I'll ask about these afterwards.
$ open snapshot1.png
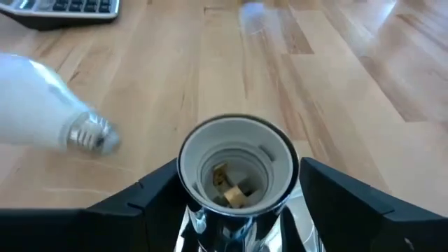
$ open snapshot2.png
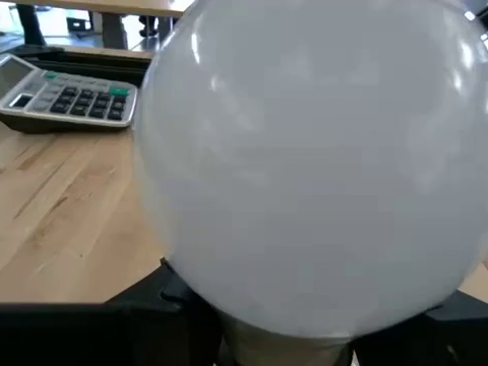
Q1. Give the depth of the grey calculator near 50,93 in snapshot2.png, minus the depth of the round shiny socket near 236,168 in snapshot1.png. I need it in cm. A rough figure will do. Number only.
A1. 15

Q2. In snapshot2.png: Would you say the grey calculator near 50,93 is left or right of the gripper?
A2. left

